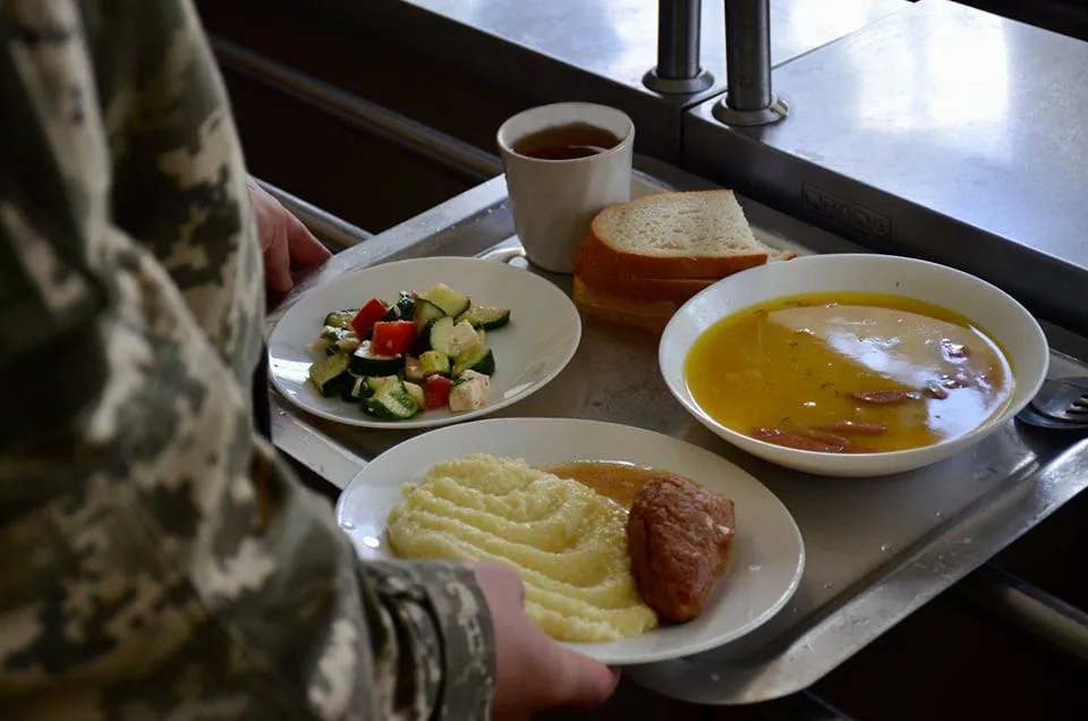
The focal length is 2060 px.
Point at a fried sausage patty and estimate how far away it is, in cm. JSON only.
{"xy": [678, 544], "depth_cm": 97.7}
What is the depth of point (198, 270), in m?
0.773
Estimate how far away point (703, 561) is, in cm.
97.7
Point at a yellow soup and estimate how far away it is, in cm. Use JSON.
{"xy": [848, 372], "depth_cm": 110.9}
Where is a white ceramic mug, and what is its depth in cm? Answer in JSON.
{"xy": [563, 183], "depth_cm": 123.7}
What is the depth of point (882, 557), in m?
1.013
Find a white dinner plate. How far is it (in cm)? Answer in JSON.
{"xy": [609, 442], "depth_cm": 108.4}
